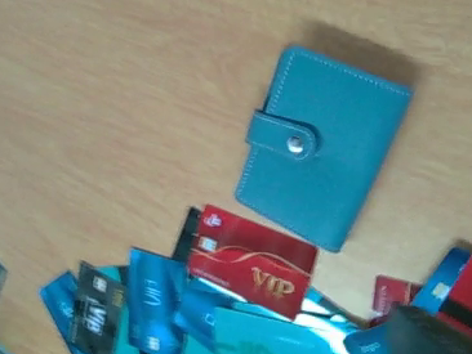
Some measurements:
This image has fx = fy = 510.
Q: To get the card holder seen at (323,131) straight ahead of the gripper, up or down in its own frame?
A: Down
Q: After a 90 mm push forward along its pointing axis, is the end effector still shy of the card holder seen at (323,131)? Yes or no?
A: Yes
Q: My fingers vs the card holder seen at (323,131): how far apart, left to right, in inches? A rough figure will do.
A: 3 in right
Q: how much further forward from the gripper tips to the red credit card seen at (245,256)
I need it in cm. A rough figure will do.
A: Around 22 cm
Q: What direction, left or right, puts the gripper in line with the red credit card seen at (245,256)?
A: Right
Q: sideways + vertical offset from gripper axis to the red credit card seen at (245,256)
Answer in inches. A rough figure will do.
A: 2 in right; 6 in down
